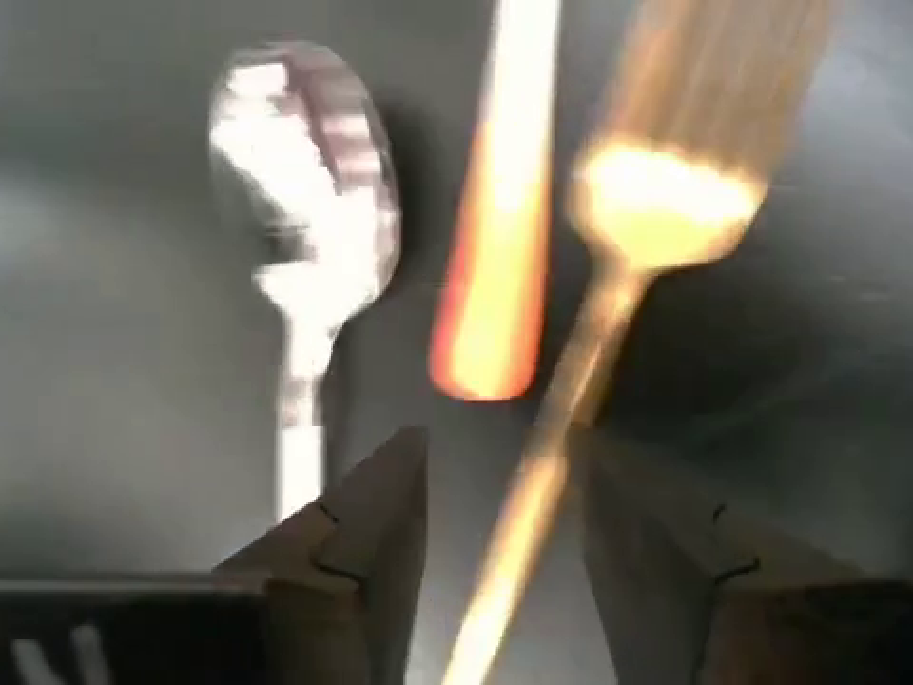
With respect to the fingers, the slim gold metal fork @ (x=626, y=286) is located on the right.
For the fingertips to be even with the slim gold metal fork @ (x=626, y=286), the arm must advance 0.5 in.
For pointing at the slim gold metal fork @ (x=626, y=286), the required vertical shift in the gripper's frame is up.
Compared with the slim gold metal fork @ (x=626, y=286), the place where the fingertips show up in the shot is lower.
